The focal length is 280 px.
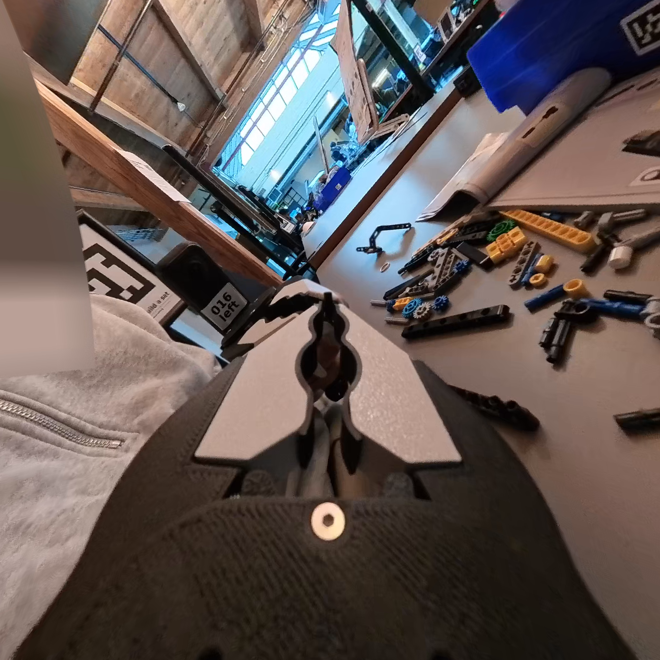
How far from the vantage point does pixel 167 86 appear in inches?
150.28

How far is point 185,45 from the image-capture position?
338.8 cm

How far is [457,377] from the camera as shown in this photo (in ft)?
0.564

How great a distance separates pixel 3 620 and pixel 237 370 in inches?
5.87

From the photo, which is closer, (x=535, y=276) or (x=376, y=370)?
(x=376, y=370)

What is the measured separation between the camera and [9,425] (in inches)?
6.50

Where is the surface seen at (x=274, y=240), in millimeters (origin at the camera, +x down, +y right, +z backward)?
(-841, -523, -2610)

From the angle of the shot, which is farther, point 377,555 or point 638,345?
point 638,345

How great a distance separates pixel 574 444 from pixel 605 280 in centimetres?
8.6

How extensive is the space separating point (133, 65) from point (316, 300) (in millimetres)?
4893

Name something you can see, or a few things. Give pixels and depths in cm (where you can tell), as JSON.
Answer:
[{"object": "black pin", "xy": [326, 299], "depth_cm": 13.9}, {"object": "black angled assembly", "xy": [376, 234]}]

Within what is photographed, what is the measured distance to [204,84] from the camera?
4.412 m

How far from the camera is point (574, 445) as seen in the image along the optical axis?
0.107 meters

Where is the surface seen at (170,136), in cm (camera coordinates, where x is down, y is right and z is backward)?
(-312.0, -257.1, -446.8)

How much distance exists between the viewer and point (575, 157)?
0.200 meters

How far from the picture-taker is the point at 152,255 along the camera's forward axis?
484.6 centimetres

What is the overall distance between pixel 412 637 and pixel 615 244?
0.184 metres
